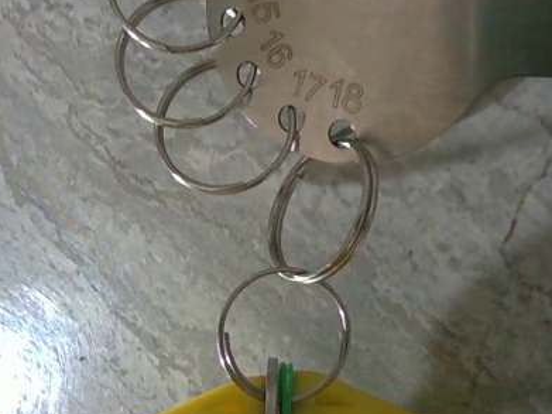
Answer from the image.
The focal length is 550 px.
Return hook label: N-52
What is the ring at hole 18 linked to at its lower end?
Another metal ring
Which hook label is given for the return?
N-52
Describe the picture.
A numbered metal plate with several split rings through its holes lies over a grey marbled surface, with a lower ring holding a green and a silvery piece beside something yellow.
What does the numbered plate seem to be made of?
It seems to be made of metal.
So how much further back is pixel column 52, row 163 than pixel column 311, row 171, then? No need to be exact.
It's 1 inch farther away.
